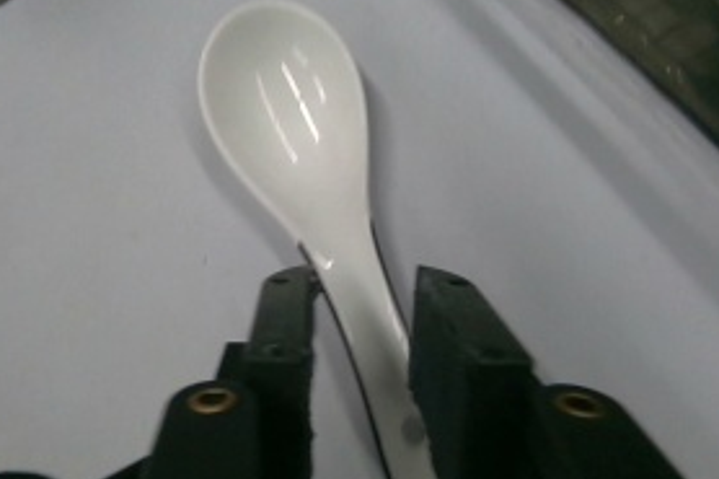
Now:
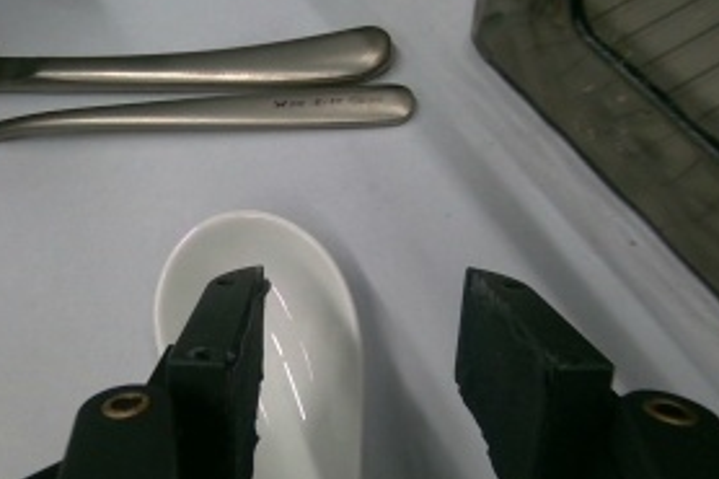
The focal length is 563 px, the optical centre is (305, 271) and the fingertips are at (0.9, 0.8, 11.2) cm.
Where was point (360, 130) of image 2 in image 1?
out of view
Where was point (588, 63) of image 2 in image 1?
out of view
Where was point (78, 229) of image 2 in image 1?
[118, 49]
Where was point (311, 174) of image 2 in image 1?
[317, 2]
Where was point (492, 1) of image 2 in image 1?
out of view
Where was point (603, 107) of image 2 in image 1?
out of view
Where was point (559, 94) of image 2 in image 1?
out of view
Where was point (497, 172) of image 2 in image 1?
out of view
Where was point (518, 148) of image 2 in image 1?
out of view
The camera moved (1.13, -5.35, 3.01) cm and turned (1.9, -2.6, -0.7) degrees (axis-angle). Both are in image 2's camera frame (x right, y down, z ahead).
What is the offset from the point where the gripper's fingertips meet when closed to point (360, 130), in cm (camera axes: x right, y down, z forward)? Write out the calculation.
In image 1: out of view, so can't triangulate
Depth by eye ~ 15.3 cm
Right of the camera = (x - centre x) * depth / focal length = (360 - 305) * 15.3 / 563 = 1.5 cm
Down from the camera = (y - centre y) * depth / focal length = (130 - 271) * 15.3 / 563 = -3.8 cm
Offset = (right, down, depth) - fingertips = (1.5, -3.8, 15.3) - (0.9, 0.8, 11.2) = (0.6, -4.6, 4.1) cm
If I closed now, would that point be between the fingertips? no
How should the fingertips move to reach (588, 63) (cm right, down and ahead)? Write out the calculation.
In image 1: out of view, so can't triangulate
Depth by eye ~ 12.1 cm
Right of the camera = (x - centre x) * depth / focal length = (588 - 305) * 12.1 / 563 = 6.1 cm
Down from the camera = (y - centre y) * depth / focal length = (63 - 271) * 12.1 / 563 = -4.5 cm
Offset = (right, down, depth) - fingertips = (6.1, -4.5, 12.1) - (0.9, 0.8, 11.2) = (5.2, -5.3, 0.9) cm
If I closed now, would that point be between the fingertips? no
